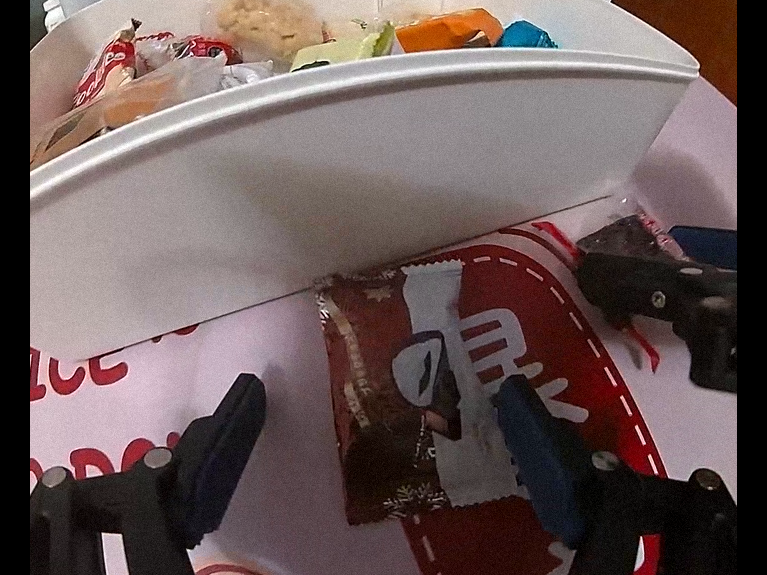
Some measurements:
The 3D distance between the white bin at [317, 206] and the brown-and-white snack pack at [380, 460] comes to 7.4 centimetres.
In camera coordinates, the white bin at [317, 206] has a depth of 10.5 centimetres.
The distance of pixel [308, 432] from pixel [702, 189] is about 27.7 centimetres.
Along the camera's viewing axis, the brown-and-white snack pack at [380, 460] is 10.4 centimetres out.
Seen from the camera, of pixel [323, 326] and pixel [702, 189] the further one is pixel [702, 189].
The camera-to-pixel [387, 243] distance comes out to 13.7 centimetres.
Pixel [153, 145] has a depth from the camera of 6.7 centimetres.
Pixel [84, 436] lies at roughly 10.8 centimetres from the camera.
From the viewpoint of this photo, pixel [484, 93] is 9.0 centimetres away.
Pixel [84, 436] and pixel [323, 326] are 10.5 centimetres apart.
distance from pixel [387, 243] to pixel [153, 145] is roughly 8.7 centimetres
